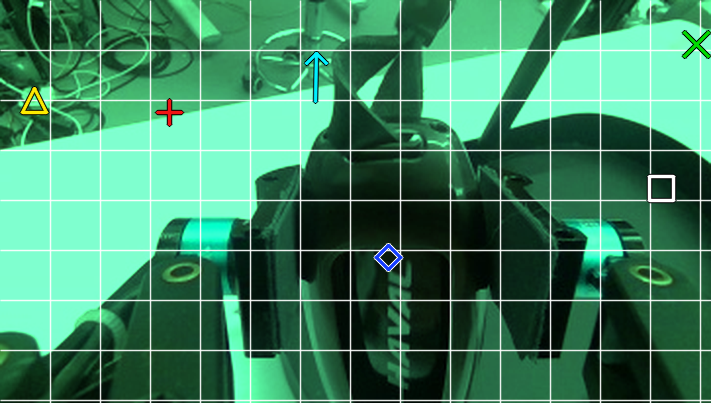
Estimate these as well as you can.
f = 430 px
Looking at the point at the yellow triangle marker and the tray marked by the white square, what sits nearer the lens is the tray marked by the white square.
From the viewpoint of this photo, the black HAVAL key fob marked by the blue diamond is 3.7 inches away.
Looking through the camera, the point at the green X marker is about 19.9 inches away.
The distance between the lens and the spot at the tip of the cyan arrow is 47.8 inches.
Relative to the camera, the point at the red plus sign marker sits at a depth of 46.1 inches.
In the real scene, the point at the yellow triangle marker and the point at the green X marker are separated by 54.0 inches, point to point.
